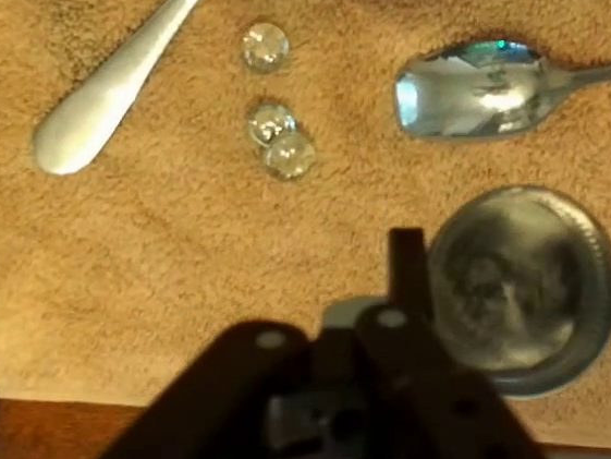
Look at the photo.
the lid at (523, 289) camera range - 0.179 m
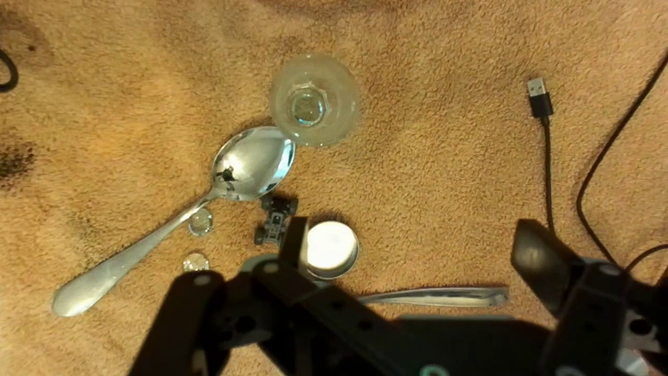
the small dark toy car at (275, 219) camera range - 0.270 m
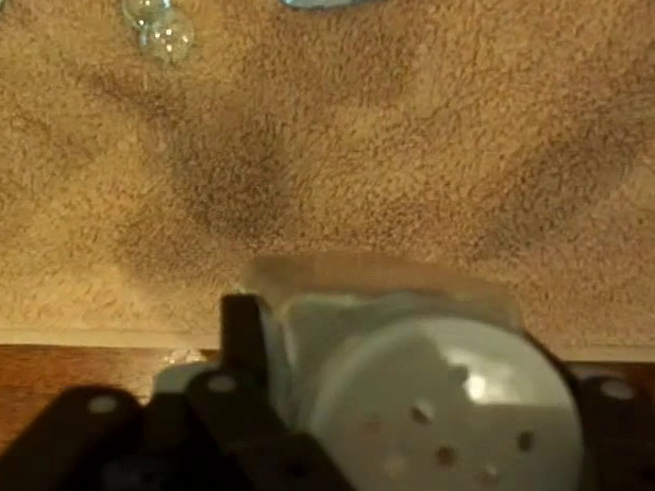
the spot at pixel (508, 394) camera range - 0.125 m
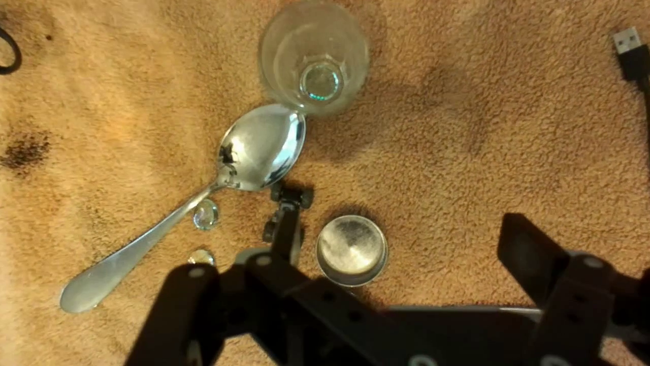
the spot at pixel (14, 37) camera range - 0.233 m
